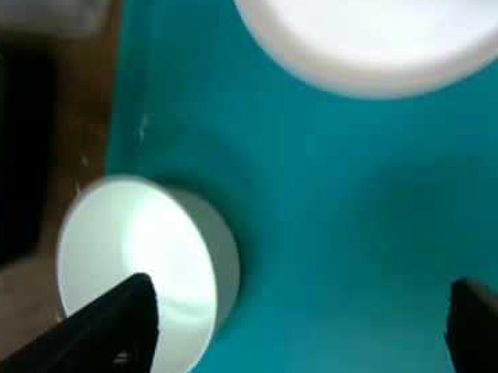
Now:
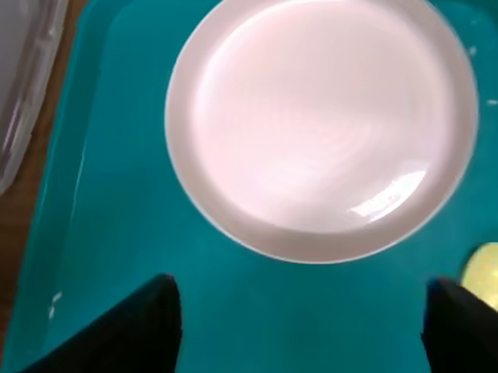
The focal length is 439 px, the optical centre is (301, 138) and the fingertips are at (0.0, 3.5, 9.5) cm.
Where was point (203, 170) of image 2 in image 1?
[270, 3]
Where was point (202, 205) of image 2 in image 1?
[266, 38]
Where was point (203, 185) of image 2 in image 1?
[268, 17]
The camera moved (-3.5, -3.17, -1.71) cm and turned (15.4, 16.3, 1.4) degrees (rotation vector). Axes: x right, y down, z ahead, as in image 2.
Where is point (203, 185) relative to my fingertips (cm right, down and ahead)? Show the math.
In image 1: (268, 17)
Lens distortion: small
With the camera's turn undone = (268, 17) rotated by (-15.4, -16.3, -1.4) degrees = (137, 137)
Disparity in x = 137 − 203 = -66 px
Pixels from centre = 137 − 301 = -164 px
Depth = (focal length × move right − pixels from centre × move ahead) / disparity = (439 × (-3.5) − (-164) × (-1.71)) / (-66) = (-1536.5 − 280.44) / (-66) = -1816.94 / (-66) = 27.5 cm
Right of the camera = (x − centre x) × depth / focal length = (203 − 301) × 27.5 / 439 = -6.1 cm
Down from the camera = (y − centre y) × depth / focal length = (185 − 138) × 27.5 / 439 = 2.9 cm
Offset = (right, down, depth) − fingertips = (-6.1, 2.9, 27.5) − (0.0, 3.5, 9.5) = (-6.1, -0.6, 18.0) cm
Between the fingers? no
